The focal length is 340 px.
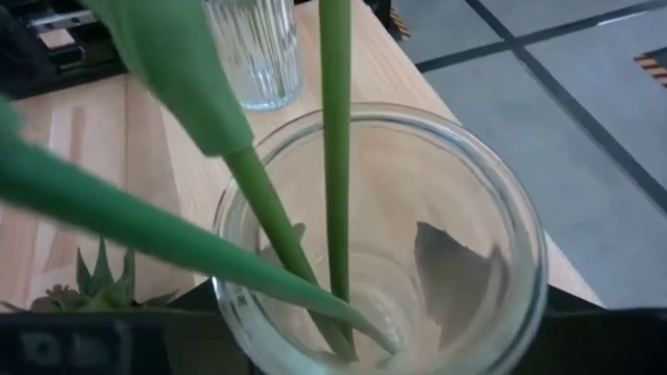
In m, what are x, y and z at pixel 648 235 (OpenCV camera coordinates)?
(1.135, 0.180, 1.202)

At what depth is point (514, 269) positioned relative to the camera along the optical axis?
0.071 m

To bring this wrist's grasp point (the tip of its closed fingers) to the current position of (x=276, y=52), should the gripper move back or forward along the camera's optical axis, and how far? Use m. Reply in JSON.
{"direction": "forward", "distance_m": 0.107}

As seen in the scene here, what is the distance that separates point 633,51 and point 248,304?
2.345 metres

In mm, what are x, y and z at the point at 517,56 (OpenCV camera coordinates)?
(935, -650, 1693)

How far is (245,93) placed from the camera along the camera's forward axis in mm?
241

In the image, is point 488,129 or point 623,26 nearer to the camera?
point 488,129

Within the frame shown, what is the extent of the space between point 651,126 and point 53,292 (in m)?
2.031

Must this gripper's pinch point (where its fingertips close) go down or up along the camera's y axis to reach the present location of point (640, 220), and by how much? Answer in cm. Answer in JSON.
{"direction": "down", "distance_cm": 10.9}

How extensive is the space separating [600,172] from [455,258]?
64.50 inches

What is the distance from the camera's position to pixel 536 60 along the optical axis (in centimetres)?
167.8

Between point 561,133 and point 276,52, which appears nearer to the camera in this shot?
point 276,52

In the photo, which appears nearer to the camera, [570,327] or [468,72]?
[570,327]

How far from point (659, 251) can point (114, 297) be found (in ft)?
5.267

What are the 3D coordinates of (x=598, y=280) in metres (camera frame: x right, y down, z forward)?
(0.902, 0.321, 1.133)

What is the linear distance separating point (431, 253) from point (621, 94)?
2.015 meters

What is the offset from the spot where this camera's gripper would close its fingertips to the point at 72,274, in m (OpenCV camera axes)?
(-0.279, 0.073, 0.238)

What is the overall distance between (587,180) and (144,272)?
1.554 metres

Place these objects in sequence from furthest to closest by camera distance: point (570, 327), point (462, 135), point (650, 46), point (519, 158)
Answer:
point (650, 46)
point (519, 158)
point (462, 135)
point (570, 327)

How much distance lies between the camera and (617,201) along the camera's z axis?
50.20 inches

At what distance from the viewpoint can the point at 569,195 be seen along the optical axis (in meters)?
1.297

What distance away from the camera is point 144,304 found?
1.084 ft

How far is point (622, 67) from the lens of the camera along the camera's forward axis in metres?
1.642

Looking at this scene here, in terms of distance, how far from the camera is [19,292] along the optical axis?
34.1cm

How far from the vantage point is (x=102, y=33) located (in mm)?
314

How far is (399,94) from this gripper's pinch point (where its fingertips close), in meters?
0.171

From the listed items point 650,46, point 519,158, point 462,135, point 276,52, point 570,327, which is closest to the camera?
point 570,327
